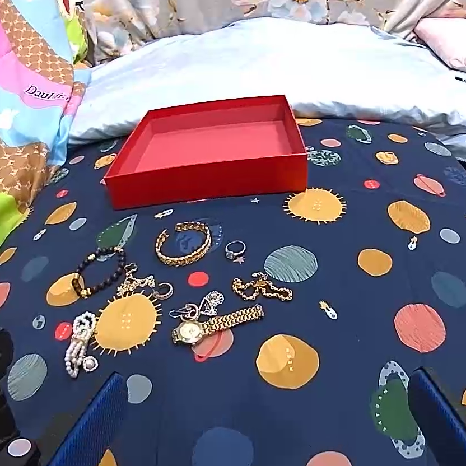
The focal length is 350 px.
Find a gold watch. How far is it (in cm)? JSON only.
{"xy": [190, 331], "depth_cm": 27.3}
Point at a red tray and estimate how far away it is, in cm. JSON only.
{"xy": [243, 147], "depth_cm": 49.8}
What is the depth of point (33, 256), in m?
0.356
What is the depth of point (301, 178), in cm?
39.3
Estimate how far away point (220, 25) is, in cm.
106.2
